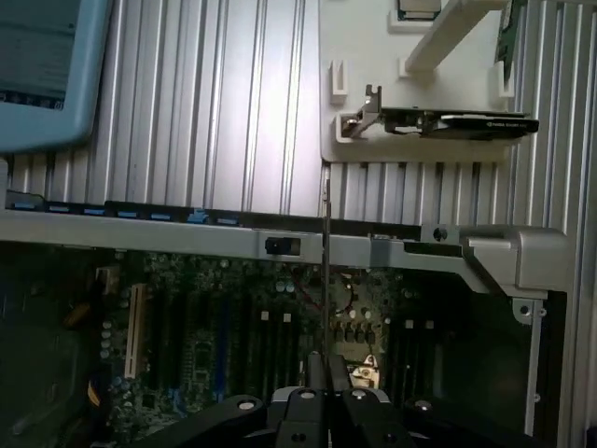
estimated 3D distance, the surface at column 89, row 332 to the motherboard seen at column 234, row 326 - 5.2 inches
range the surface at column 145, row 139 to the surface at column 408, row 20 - 11.4 inches
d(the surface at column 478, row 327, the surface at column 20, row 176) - 17.6 inches
